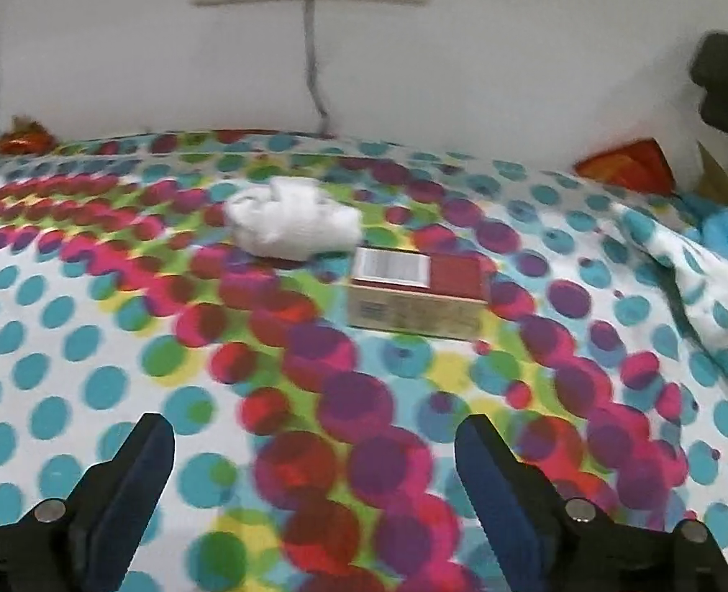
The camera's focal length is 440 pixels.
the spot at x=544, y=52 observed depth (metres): 0.258
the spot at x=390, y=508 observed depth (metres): 0.152
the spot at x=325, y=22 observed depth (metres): 0.266
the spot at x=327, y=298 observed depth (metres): 0.223
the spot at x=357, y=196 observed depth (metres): 0.281
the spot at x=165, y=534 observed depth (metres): 0.138
